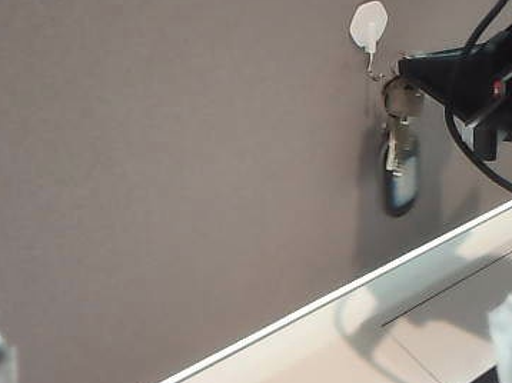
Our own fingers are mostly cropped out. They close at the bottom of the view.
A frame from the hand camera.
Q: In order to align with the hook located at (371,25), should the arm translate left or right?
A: right
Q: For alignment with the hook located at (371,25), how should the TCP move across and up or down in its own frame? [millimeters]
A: 41 mm right, 80 mm down
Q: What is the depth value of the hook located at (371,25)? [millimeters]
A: 429 mm
